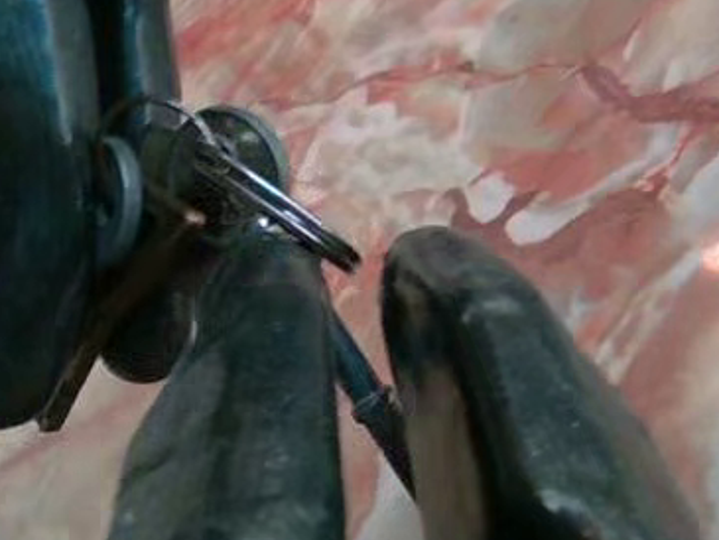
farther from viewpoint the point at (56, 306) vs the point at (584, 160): point at (584, 160)
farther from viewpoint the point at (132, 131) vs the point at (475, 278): point at (132, 131)
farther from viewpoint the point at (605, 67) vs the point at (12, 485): point at (12, 485)
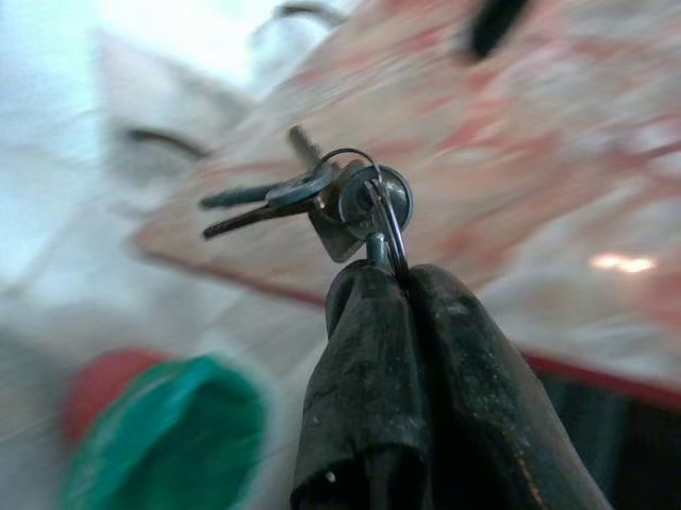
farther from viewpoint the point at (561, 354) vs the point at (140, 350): point at (140, 350)
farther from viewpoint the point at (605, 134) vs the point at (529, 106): point at (529, 106)
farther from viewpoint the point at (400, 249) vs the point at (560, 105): point at (560, 105)
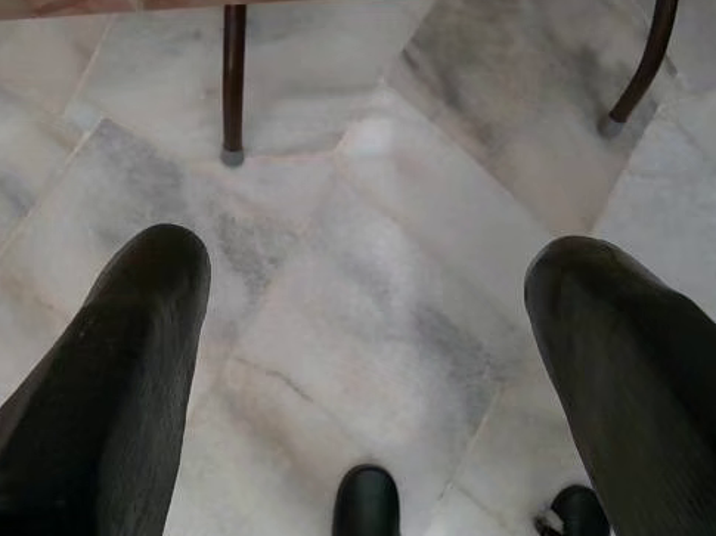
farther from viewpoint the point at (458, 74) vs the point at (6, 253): point at (458, 74)
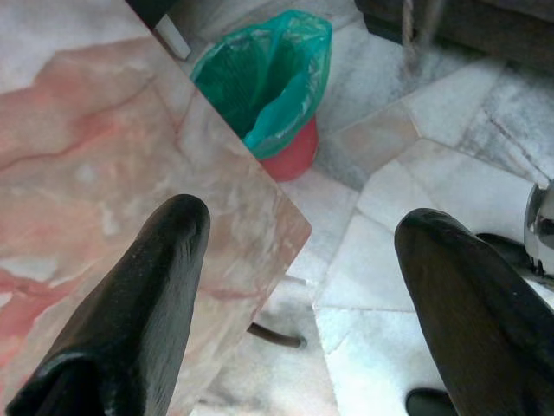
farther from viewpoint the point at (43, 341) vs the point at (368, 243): point at (368, 243)
